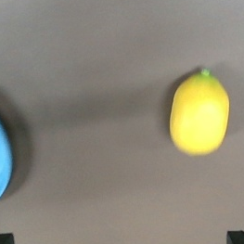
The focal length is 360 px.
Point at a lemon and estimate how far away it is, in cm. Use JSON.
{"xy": [199, 115], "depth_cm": 34.5}
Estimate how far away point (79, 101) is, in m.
0.42
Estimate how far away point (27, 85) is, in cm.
41.7
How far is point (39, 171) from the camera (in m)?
0.46
